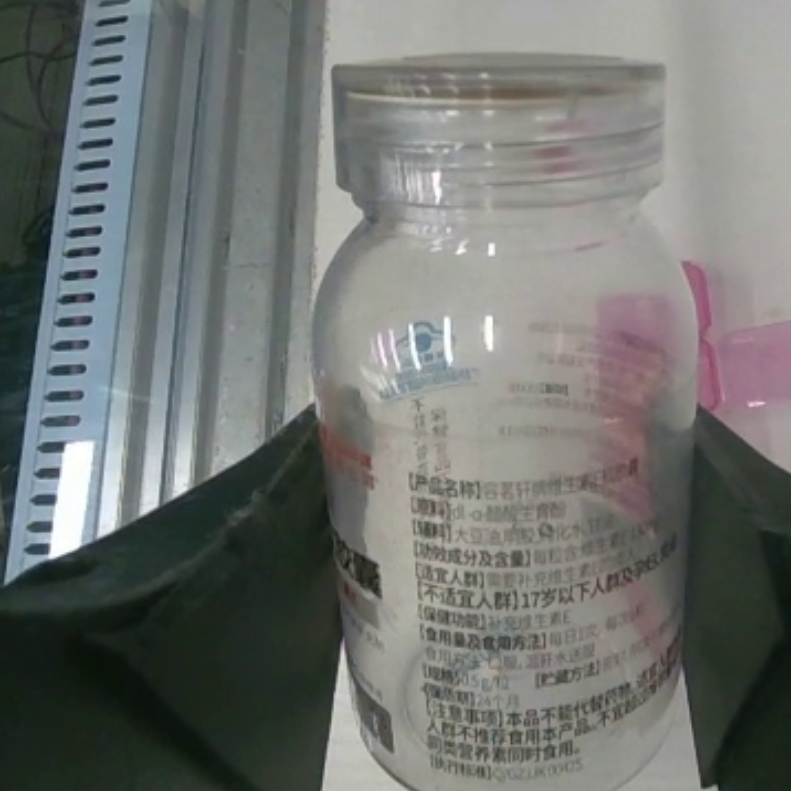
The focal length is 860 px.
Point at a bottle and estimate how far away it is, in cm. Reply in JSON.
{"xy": [507, 314], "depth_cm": 9.4}
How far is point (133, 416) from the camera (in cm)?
36.2
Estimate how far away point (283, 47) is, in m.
0.40
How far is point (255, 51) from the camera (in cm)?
40.6
